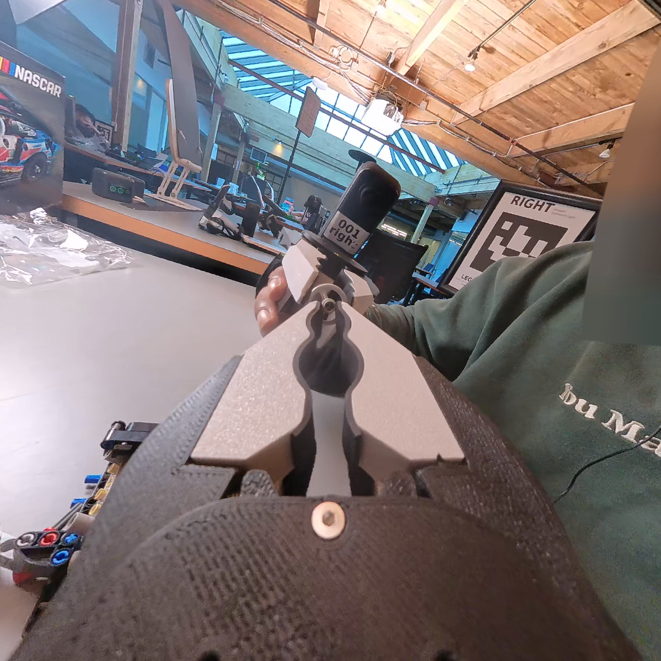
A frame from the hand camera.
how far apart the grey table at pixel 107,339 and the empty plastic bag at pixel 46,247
25.8 centimetres
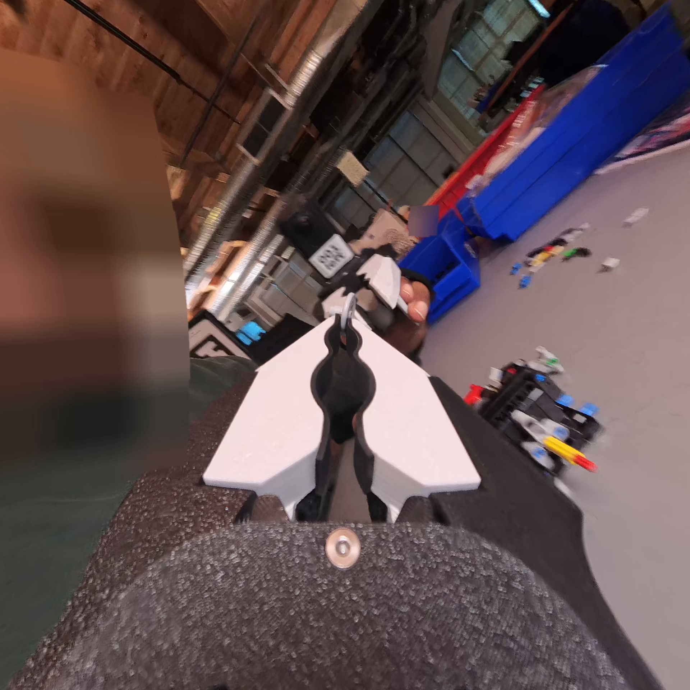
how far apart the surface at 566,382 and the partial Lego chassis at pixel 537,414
6.4 centimetres
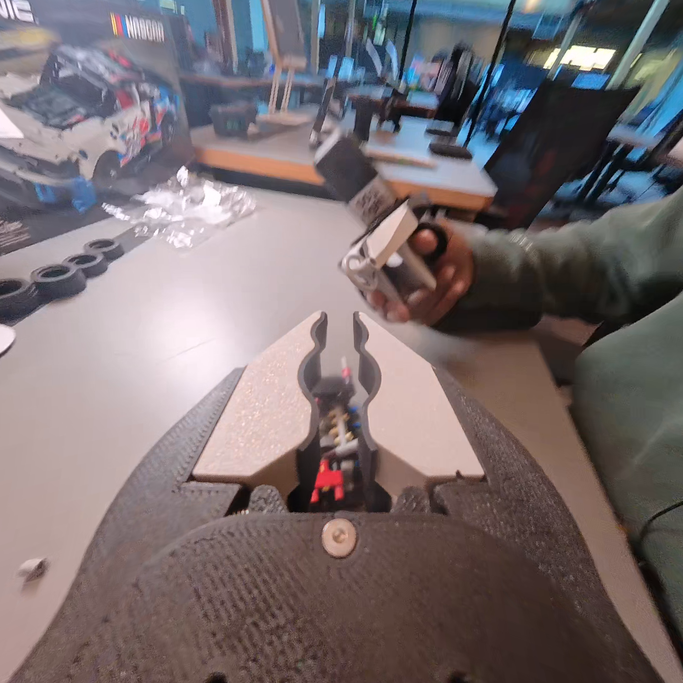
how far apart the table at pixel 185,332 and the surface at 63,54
41.6 centimetres
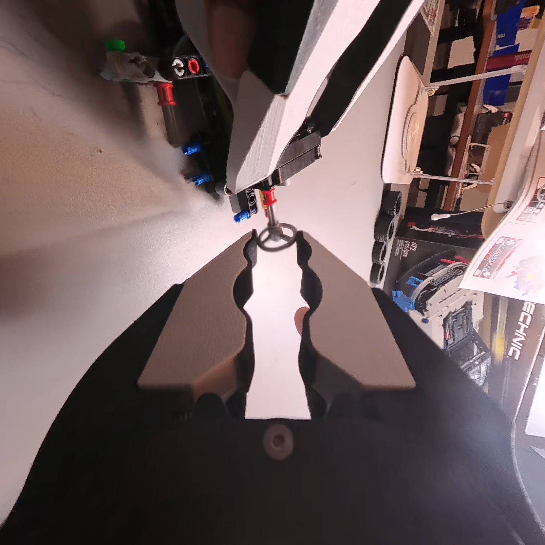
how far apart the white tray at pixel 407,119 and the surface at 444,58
293.7 centimetres
